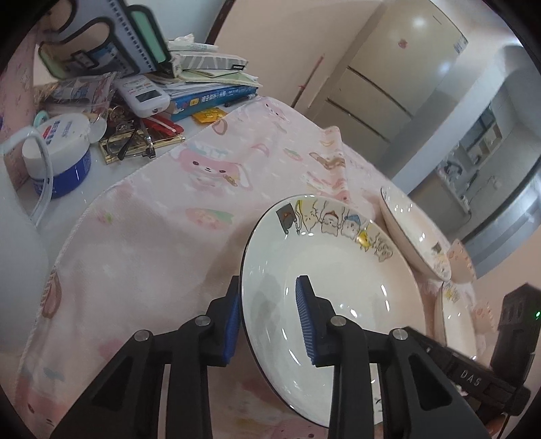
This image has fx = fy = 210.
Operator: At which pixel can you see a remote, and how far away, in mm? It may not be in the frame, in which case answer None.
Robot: 142,91, 159 mm
